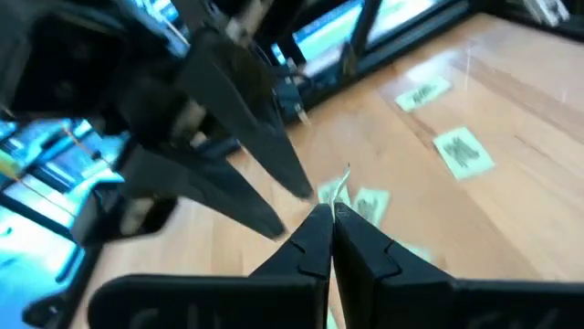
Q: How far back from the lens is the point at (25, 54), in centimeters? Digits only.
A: 10.4
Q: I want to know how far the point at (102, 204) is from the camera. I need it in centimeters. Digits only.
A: 15.6
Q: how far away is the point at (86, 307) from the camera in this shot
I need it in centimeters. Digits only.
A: 42.5
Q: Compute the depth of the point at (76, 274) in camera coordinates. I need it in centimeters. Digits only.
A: 45.5
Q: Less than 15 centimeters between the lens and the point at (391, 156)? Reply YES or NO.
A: NO
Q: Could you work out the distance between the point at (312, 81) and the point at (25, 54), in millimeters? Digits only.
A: 423
